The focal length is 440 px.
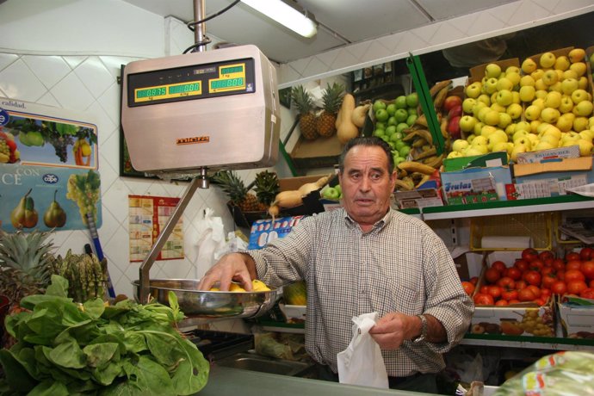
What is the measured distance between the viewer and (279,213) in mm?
3719

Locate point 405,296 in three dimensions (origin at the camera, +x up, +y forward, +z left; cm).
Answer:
(-46, 206, -50)

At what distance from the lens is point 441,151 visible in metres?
3.27

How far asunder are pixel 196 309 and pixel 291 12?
120 inches

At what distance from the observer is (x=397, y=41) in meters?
4.32

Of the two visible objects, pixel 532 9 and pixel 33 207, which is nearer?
pixel 33 207

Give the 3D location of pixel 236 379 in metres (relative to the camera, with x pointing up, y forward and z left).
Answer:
(-0.42, 1.02, 0.14)

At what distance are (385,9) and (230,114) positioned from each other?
299 cm

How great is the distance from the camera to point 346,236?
2.27m

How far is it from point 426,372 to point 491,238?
1.49 m

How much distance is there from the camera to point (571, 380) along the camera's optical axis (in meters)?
0.60

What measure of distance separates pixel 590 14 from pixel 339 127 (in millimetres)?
1867

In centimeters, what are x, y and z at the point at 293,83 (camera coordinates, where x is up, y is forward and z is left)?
(100, 388, 3)

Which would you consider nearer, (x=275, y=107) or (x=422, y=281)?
(x=275, y=107)

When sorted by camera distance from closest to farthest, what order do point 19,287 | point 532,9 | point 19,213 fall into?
point 19,287
point 19,213
point 532,9

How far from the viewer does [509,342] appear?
102 inches

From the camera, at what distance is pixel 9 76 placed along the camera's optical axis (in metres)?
2.53

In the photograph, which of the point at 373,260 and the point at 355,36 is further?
the point at 355,36

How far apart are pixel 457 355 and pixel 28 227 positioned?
2.89 metres

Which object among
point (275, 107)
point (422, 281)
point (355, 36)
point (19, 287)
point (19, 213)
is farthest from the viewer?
point (355, 36)

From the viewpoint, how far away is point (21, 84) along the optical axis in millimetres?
2592

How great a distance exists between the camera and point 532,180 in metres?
2.53

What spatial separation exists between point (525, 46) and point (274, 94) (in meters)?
2.37
